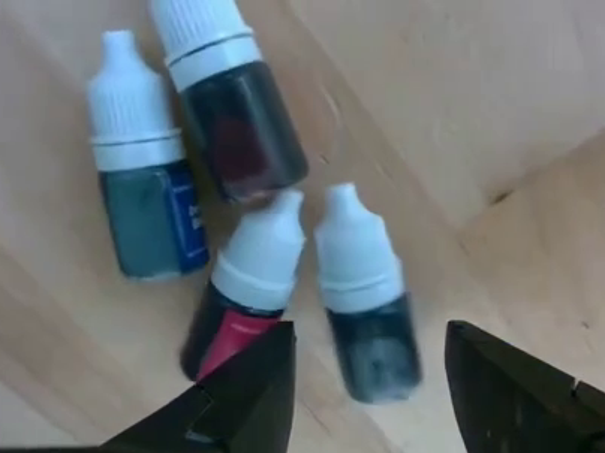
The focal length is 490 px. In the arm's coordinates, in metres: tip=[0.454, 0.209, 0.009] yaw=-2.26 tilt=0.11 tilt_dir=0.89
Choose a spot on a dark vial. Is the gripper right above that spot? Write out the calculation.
Dark vial: at (378, 355)
Where the gripper would land: (381, 346)
Offset right in the image ≈ -0.001 m
Offset up in the image ≈ -0.001 m
Image right, in the arm's axes = (cos(yaw), sin(yaw)) = (cos(-2.26), sin(-2.26)) = (-0.636, -0.772)
Image up, in the arm's axes = (-sin(yaw), cos(yaw)) = (0.772, -0.636)
Move = offset right * image right + offset up * image up = -0.001 * (-0.636, -0.772) + (-0.001) * (0.772, -0.636) = (0.000, 0.001) m
Target = tip + move = (0.454, 0.209) + (0.000, 0.001) = (0.454, 0.210) m
Length of the move = sqrt(0.000^2 + 0.001^2) = 0.001 m
Lined up (within 0.02 m)? 0.001 < 0.02, so yes
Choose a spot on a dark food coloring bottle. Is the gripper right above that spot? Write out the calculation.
Dark food coloring bottle: at (232, 102)
Where the gripper would land: (381, 346)
Offset right in the image ≈ -0.028 m
Offset up in the image ≈ 0.052 m
Image right, in the arm's axes = (cos(yaw), sin(yaw)) = (cos(-2.26), sin(-2.26)) = (-0.636, -0.772)
Image up, in the arm's axes = (-sin(yaw), cos(yaw)) = (0.772, -0.636)
Move = offset right * image right + offset up * image up = -0.028 * (-0.636, -0.772) + 0.052 * (0.772, -0.636) = (0.058, -0.011) m
Target = tip + move = (0.454, 0.209) + (0.058, -0.011) = (0.512, 0.198) m
Length of the move = sqrt(0.058^2 + (-0.011)^2) = 0.059 m
Lined up (within 0.02 m)? 0.059 >= 0.02, so no
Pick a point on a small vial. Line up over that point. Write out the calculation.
Small vial: at (361, 269)
Where the gripper would land: (381, 346)
Offset right in the image ≈ -0.005 m
Offset up in the image ≈ 0.018 m
Image right, in the arm's axes = (cos(yaw), sin(yaw)) = (cos(-2.26), sin(-2.26)) = (-0.636, -0.772)
Image up, in the arm's axes = (-sin(yaw), cos(yaw)) = (0.772, -0.636)
Move = offset right * image right + offset up * image up = -0.005 * (-0.636, -0.772) + 0.018 * (0.772, -0.636) = (0.017, -0.008) m
Target = tip + move = (0.454, 0.209) + (0.017, -0.008) = (0.471, 0.201) m
Length of the move = sqrt(0.017^2 + (-0.008)^2) = 0.019 m
Lined up before moving (within 0.02 m)? 0.019 < 0.02, so yes
